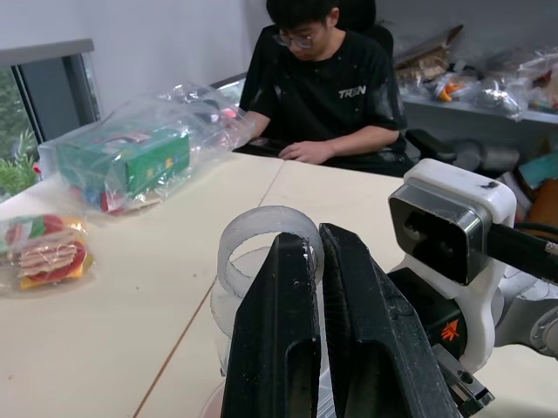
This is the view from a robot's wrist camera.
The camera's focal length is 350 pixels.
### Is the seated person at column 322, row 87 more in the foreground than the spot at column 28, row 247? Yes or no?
no

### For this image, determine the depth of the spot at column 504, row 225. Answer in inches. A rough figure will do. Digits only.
5

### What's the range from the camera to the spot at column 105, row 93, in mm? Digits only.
904

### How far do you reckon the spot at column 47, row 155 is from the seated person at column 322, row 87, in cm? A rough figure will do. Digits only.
77

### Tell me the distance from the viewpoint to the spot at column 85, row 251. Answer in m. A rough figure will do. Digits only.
0.40

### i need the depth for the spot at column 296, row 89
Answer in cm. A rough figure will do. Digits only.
107

